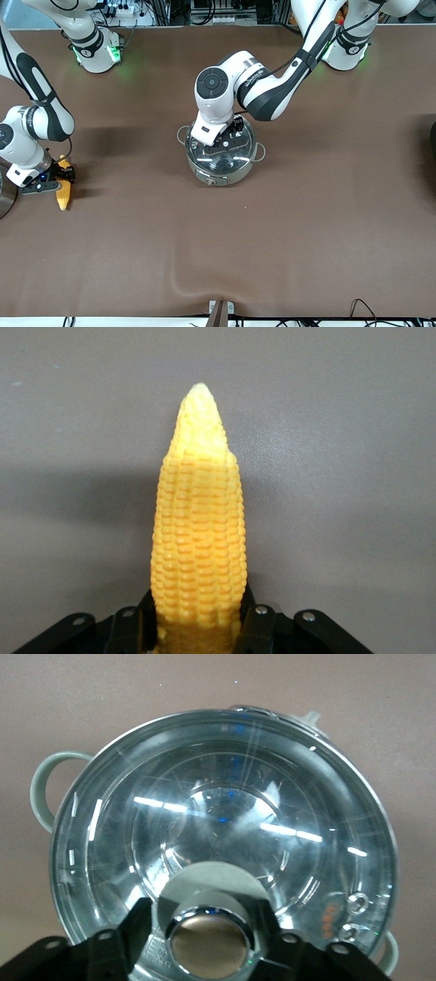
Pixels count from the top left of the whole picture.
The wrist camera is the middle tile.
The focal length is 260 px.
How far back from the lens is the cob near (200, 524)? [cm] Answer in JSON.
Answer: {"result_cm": 12.2}
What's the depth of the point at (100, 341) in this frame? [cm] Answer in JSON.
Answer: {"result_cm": 14.6}
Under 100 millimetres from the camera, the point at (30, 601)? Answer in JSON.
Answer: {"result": false}
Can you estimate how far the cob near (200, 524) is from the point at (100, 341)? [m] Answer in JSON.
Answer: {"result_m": 0.117}
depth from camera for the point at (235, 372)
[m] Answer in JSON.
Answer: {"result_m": 0.149}
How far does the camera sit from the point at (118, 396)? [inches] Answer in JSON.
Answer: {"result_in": 5.8}
